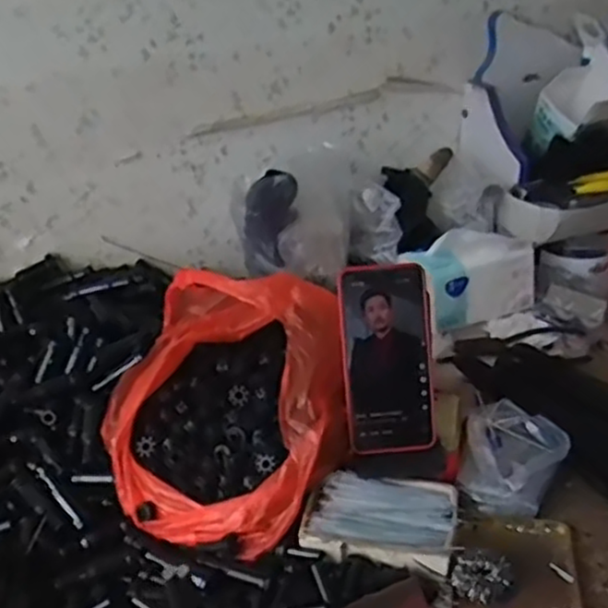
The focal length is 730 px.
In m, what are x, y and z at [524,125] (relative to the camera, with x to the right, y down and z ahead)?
(0.306, -0.240, 1.030)

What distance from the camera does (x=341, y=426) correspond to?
0.63 metres

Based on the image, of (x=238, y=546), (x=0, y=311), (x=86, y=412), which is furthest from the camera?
(x=0, y=311)

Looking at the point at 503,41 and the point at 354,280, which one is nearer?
the point at 354,280

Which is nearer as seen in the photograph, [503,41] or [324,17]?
[324,17]

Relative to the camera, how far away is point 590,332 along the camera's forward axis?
0.87m

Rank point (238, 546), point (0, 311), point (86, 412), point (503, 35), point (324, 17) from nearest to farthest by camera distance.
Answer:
1. point (238, 546)
2. point (86, 412)
3. point (0, 311)
4. point (324, 17)
5. point (503, 35)

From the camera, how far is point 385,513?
1.982ft

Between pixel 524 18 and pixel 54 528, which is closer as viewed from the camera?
pixel 54 528

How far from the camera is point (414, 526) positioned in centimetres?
58.9

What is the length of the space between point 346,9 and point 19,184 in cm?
42.4

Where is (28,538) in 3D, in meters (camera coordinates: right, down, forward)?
(-0.236, 0.203, 0.614)

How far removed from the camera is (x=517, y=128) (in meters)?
1.04

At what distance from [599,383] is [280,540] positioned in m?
0.40

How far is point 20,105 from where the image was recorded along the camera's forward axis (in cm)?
79.3

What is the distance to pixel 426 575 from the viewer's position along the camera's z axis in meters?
0.56

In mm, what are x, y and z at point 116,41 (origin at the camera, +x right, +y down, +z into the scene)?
(-192, -265, 805)

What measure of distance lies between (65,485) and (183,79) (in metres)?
0.46

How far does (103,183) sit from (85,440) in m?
0.32

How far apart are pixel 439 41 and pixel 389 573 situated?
70.5 cm

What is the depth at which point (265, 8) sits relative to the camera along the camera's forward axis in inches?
33.93

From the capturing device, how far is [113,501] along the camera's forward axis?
643 millimetres

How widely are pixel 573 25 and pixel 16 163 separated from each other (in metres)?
0.73
